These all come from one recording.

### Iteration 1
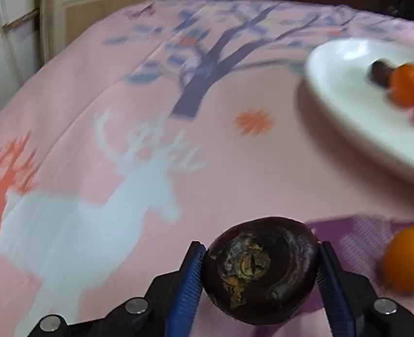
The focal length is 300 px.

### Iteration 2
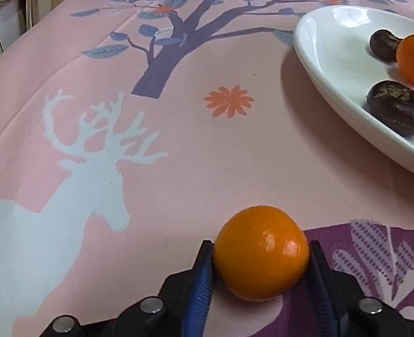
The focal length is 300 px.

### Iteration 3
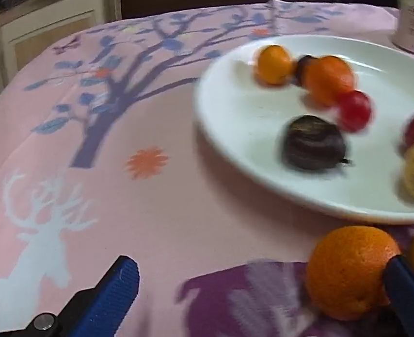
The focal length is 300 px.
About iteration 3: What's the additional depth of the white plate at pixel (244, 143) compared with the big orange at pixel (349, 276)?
About 10.6 cm.
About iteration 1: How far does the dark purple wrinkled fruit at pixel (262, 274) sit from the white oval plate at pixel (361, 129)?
About 12.4 cm.
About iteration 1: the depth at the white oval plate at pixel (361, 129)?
About 17.0 cm.
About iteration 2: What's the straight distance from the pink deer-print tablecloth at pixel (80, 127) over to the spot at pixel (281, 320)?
About 16.3 cm.
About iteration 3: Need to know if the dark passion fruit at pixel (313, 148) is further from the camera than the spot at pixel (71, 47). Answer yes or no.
No.
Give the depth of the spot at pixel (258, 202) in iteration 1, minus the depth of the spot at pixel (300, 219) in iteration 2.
4.6 cm.
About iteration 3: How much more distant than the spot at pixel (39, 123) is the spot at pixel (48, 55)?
About 17.8 cm.
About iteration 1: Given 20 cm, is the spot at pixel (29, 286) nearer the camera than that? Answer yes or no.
Yes.
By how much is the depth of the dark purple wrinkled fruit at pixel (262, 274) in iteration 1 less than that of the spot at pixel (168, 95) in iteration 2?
10.4 cm.
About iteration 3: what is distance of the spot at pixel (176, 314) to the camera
About 14.0 cm.
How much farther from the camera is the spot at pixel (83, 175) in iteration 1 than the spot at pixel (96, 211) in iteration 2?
5.4 cm.
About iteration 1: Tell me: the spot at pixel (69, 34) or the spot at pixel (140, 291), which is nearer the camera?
The spot at pixel (140, 291).
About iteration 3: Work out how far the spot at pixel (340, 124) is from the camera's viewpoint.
About 21.9 cm.
